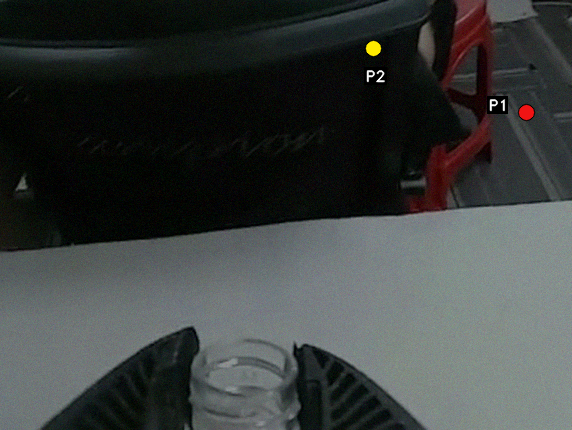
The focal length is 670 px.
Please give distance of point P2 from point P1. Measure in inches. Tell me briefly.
Somewhere around 59.2 inches.
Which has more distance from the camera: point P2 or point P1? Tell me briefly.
Looks like point P1.
